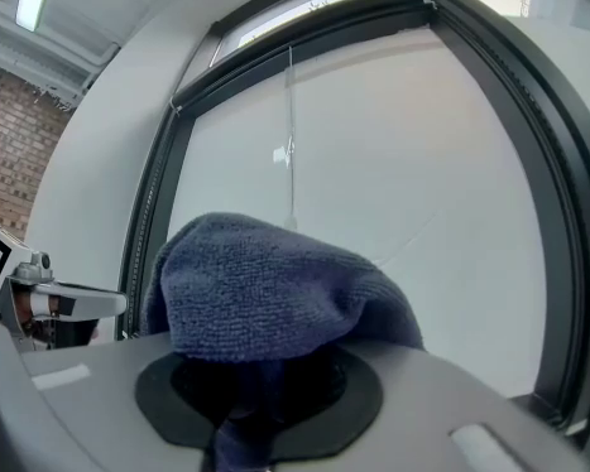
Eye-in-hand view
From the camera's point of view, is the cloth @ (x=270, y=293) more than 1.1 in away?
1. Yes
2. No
1.
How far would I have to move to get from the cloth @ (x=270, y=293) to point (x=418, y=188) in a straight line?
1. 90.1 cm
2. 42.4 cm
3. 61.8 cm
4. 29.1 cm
4.
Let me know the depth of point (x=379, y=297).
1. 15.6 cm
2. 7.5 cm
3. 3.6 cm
2.
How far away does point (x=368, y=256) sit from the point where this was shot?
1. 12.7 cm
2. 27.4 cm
2.
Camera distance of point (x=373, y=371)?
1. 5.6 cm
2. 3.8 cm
1.
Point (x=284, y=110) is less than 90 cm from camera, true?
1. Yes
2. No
1.
